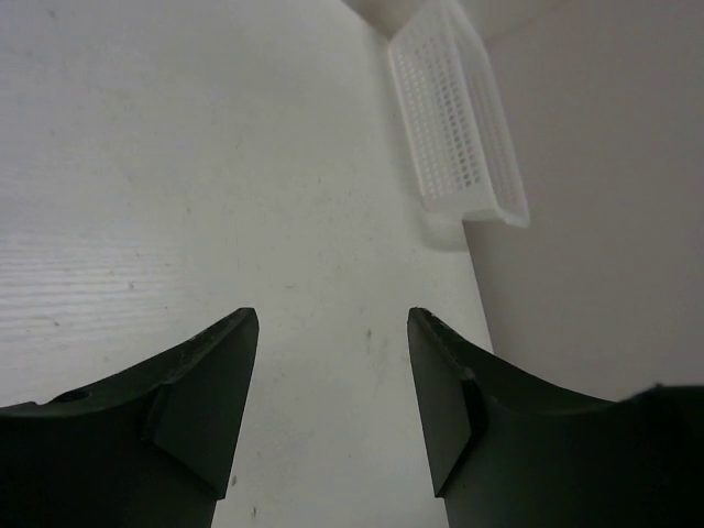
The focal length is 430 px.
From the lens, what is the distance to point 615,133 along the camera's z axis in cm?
67.5

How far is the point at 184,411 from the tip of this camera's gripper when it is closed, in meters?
0.07

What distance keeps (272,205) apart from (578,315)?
590 mm

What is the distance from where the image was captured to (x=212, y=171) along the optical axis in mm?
311

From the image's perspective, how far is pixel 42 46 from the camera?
232 millimetres

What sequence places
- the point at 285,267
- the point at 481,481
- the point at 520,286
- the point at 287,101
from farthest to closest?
the point at 520,286
the point at 287,101
the point at 285,267
the point at 481,481

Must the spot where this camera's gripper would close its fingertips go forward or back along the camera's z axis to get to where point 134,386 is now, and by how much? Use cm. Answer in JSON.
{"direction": "back", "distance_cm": 6.9}

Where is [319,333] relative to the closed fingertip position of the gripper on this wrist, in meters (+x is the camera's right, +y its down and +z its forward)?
(-0.016, 0.038, 0.219)

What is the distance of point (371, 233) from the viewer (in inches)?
18.84

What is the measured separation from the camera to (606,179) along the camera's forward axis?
26.92 inches

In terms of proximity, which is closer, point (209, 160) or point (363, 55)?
point (209, 160)

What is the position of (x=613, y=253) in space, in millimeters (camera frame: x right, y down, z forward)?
(432, -27, 682)

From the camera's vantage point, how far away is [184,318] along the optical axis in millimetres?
265

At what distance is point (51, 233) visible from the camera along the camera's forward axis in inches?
8.45

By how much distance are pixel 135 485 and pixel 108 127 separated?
0.24m

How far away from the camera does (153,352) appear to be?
0.24 meters

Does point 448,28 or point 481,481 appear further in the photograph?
point 448,28

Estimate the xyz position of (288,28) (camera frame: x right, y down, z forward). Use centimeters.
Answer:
(-5.7, -24.9, 43.8)

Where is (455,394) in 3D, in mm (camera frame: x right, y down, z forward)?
(23, 25, 86)

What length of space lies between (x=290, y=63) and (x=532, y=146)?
1.643ft

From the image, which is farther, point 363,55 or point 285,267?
point 363,55

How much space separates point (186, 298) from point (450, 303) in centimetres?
43.4

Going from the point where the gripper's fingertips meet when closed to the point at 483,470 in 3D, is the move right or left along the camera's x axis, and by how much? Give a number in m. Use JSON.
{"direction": "right", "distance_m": 0.028}

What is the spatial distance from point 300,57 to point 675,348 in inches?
26.44

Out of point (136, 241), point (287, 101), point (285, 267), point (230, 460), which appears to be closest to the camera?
point (230, 460)

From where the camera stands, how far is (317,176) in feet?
1.38

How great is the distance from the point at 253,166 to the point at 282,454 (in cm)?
22.2
